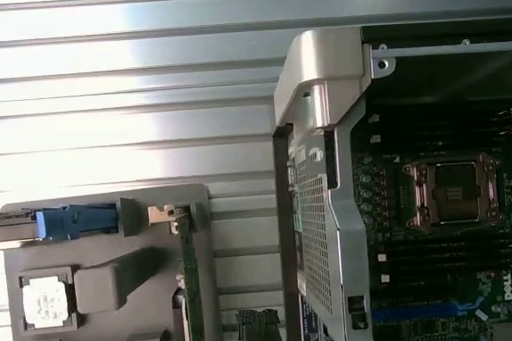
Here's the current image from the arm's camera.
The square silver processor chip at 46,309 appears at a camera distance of thirty-five centimetres.
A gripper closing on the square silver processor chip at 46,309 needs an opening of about four centimetres.
